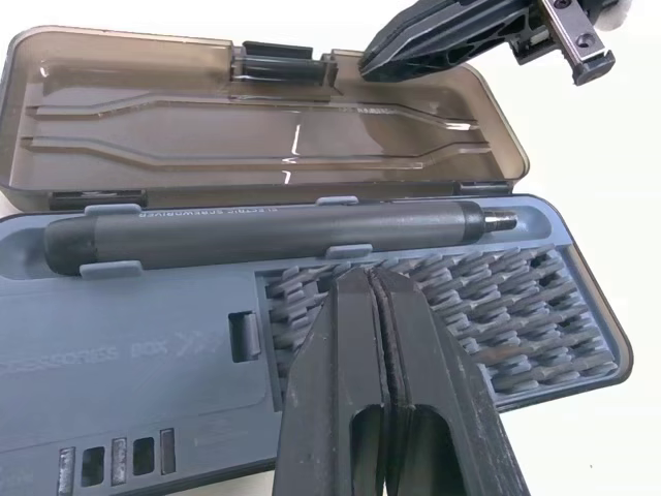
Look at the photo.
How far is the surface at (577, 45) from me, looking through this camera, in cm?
Approximately 15cm.
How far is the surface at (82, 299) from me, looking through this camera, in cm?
Approximately 12cm.
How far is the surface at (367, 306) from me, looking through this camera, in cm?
Approximately 8cm.
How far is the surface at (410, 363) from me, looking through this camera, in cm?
Approximately 6cm.
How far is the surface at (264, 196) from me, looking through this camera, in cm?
Approximately 14cm.
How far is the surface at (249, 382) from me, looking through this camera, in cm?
Approximately 11cm.
